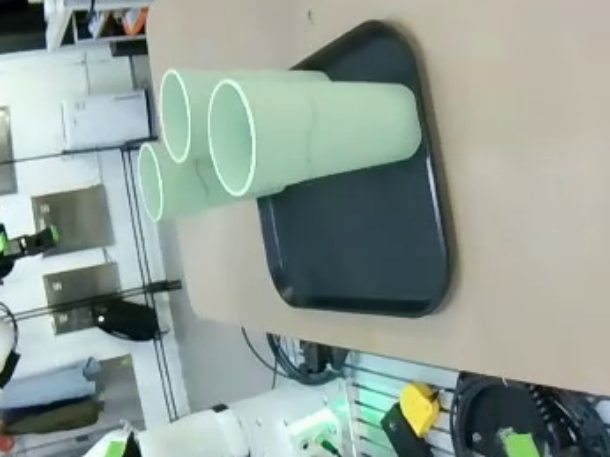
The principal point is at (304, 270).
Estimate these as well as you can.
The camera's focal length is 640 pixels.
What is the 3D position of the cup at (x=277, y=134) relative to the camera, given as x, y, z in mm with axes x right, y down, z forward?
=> (-22, -99, 437)
